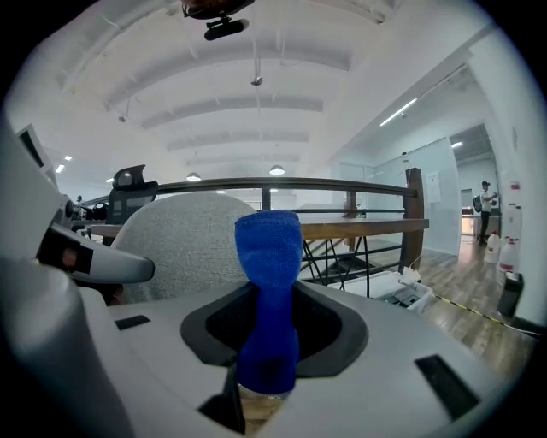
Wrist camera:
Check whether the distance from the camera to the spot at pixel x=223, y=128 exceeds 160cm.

yes

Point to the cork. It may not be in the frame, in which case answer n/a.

n/a

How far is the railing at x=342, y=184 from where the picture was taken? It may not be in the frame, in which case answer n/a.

88cm

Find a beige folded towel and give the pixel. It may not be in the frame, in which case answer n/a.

n/a

